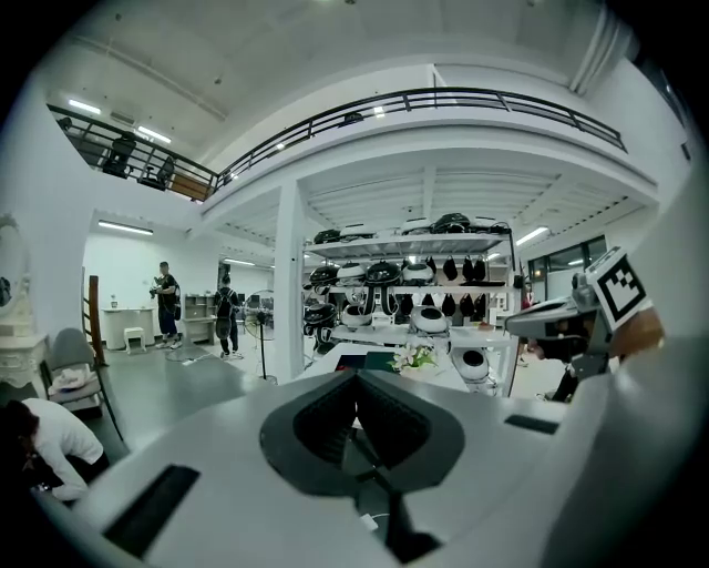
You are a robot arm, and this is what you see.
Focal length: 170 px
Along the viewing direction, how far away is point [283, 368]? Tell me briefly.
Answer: Point [283, 368] sits about 5.3 feet away.
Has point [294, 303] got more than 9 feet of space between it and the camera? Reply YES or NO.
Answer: NO
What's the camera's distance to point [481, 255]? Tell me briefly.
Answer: 5.3 feet from the camera.
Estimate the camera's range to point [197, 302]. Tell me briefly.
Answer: Its depth is about 11.2 feet.
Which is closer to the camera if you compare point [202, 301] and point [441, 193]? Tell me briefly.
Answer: Looks like point [441, 193].
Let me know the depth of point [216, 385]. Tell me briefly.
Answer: Close to 5.0 feet.
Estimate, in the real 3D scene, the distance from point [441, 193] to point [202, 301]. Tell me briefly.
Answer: About 19.0 feet apart.
